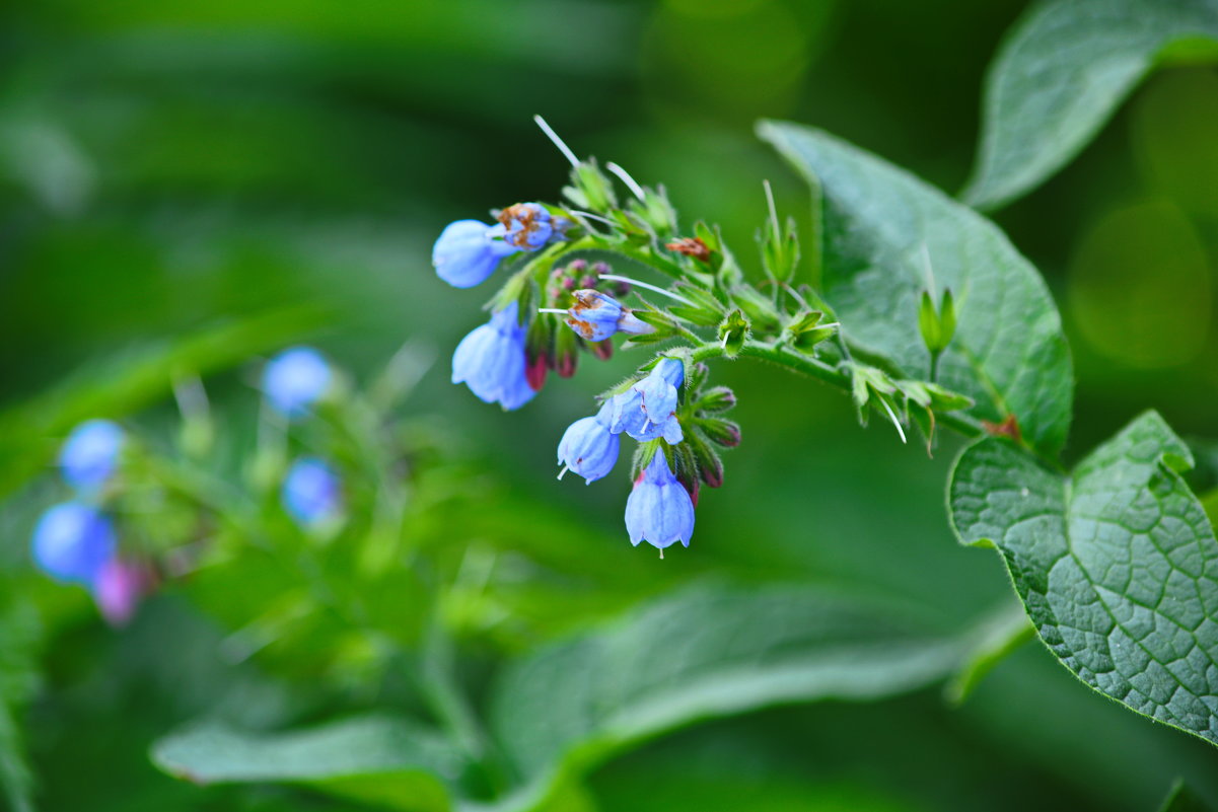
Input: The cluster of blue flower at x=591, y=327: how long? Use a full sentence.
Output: End to end, the cluster of blue flower at x=591, y=327 spans about 5.2 cm.
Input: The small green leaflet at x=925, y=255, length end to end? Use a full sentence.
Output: Judging from the image, the small green leaflet at x=925, y=255 is about 6.1 cm long.
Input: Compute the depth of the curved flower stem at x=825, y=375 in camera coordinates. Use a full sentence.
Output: From the lens, the curved flower stem at x=825, y=375 is about 23.8 cm away.
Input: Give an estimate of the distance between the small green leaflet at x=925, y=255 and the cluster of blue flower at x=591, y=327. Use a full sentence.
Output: Measured point to point, the small green leaflet at x=925, y=255 and the cluster of blue flower at x=591, y=327 are 4.8 cm apart.
